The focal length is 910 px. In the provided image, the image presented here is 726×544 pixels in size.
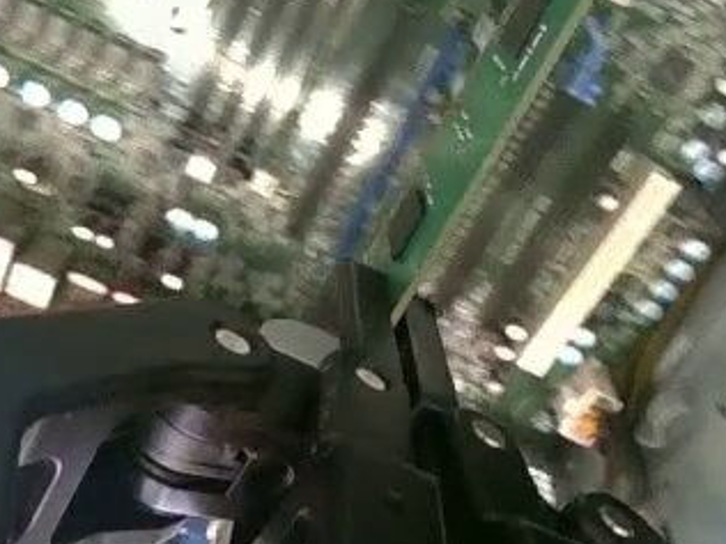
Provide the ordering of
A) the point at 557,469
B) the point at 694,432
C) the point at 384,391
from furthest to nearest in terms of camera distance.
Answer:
1. the point at 557,469
2. the point at 694,432
3. the point at 384,391

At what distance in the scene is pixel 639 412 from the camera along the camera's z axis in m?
0.336

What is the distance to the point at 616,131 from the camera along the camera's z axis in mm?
319

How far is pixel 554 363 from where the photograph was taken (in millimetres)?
357

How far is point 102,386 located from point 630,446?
0.252m

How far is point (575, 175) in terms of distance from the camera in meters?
0.325

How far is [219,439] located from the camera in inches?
4.47

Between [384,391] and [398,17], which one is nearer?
[384,391]

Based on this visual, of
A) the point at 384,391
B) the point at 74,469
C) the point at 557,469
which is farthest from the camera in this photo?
the point at 557,469

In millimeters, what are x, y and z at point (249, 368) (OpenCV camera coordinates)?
(-14, 12, 115)

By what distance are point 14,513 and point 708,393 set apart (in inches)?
10.89

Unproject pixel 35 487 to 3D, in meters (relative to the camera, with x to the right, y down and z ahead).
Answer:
(-0.035, 0.023, 0.094)

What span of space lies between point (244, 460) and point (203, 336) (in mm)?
17

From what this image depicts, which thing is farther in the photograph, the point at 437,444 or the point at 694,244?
the point at 694,244

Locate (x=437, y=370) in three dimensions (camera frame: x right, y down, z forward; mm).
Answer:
(12, 16, 146)

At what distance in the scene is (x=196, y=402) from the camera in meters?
0.110

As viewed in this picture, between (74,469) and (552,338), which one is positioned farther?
(552,338)

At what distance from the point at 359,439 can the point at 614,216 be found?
9.15 inches

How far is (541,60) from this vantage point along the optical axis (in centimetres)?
15.5

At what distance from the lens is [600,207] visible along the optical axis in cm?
32.8

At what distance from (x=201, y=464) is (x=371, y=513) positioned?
0.105 ft

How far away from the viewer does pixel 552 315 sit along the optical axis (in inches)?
13.31
